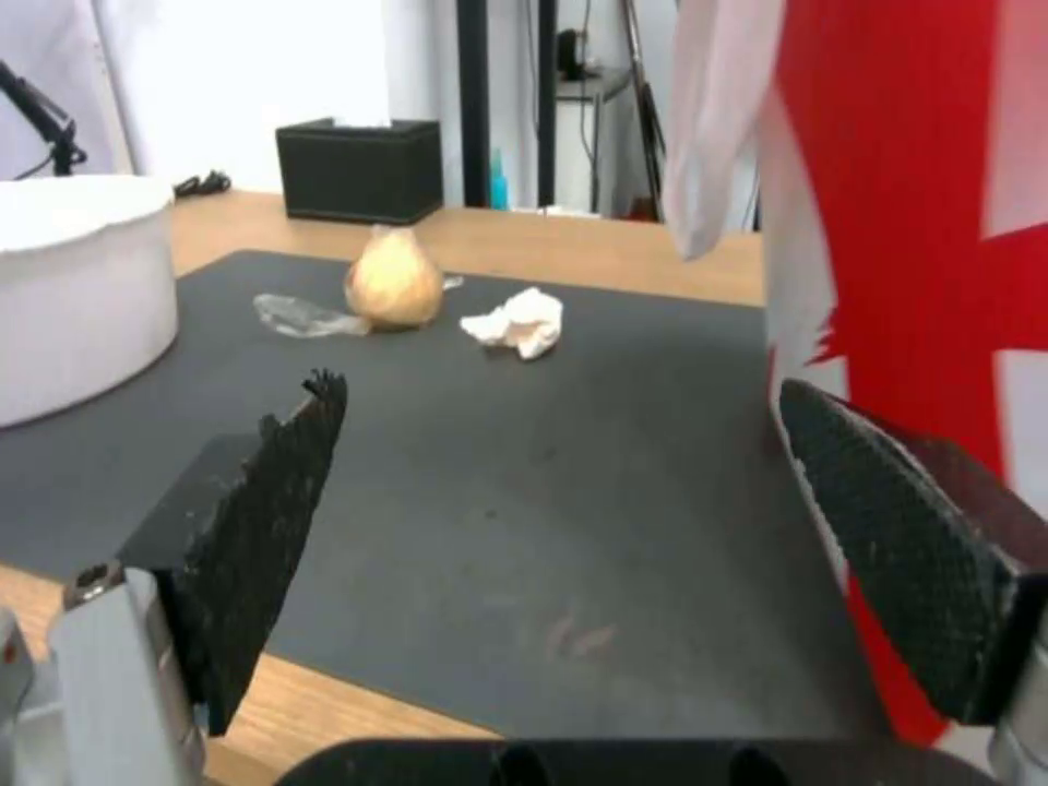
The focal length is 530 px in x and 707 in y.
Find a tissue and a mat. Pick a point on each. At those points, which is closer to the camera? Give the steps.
Tissue: pixel (516, 322), depth: about 42.8 cm
Mat: pixel (524, 460), depth: about 34.1 cm
Depths: 34.1 < 42.8
Answer: mat
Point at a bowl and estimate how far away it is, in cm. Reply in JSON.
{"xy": [76, 283], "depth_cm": 35.1}
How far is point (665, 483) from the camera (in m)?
0.323
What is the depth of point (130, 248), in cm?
38.1
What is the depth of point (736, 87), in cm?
17.7
